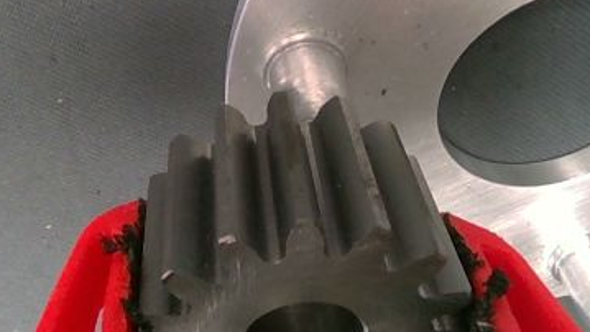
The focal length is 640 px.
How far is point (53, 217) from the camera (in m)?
0.154
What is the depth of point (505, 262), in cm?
7.6
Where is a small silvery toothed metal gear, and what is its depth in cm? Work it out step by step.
Pixel: (306, 283)
Opposite edges: (145, 249), (463, 270)
Span in pixels = √((463 − 145)² + (270 − 249)²) = 319 px
Physical span ≈ 3.9 cm
Distance = focal length × physical span ÷ span in pixels = 640 × 3.9 ÷ 319 = 7.8 cm
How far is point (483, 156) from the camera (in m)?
0.148
